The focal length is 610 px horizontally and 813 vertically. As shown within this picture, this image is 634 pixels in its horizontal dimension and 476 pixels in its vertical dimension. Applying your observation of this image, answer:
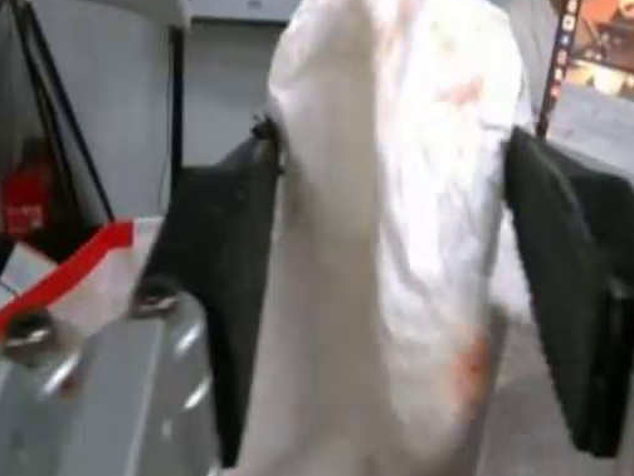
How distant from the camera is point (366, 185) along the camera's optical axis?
12.3cm

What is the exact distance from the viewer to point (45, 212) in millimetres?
2614

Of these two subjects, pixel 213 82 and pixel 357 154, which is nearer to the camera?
pixel 357 154

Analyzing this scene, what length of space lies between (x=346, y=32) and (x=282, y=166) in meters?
0.027

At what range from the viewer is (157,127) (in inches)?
109.52

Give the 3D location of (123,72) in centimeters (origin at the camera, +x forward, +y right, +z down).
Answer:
(266.6, -83.5, -54.5)

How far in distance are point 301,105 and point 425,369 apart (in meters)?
0.049

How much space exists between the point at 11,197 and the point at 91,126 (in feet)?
1.245

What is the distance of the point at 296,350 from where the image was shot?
0.143 meters

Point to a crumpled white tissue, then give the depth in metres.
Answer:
(388, 222), 0.121 metres

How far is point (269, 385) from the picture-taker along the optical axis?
146 mm

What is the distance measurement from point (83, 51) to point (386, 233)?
2730mm

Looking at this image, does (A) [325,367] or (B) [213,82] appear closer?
(A) [325,367]

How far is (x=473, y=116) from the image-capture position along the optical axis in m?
0.125

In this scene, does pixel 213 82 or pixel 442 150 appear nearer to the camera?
pixel 442 150

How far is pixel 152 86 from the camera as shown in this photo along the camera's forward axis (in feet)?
8.906

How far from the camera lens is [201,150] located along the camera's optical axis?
9.537 feet

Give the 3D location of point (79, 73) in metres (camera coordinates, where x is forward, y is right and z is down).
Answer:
(2.618, -1.004, -0.529)
